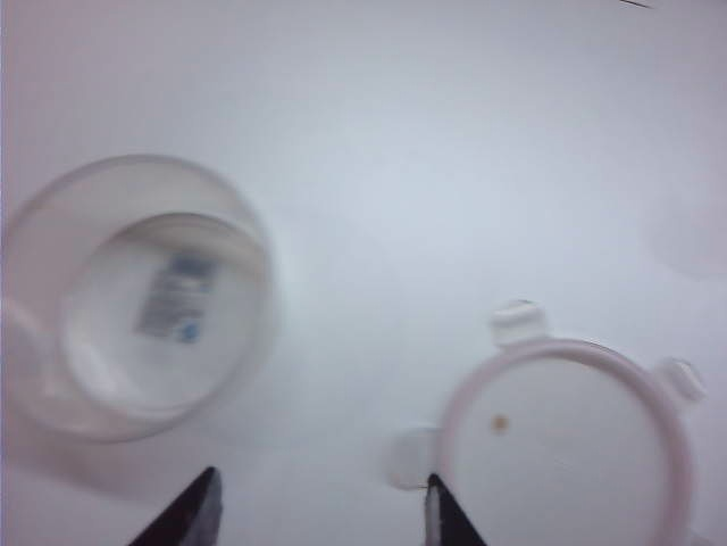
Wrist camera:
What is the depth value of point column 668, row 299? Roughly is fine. The camera is 35 cm from point column 668, row 299.
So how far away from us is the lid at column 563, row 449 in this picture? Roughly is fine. Maybe 32 cm.
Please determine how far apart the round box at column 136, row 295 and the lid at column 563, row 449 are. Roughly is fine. About 29 cm.
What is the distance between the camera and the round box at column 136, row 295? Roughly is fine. About 35 cm.
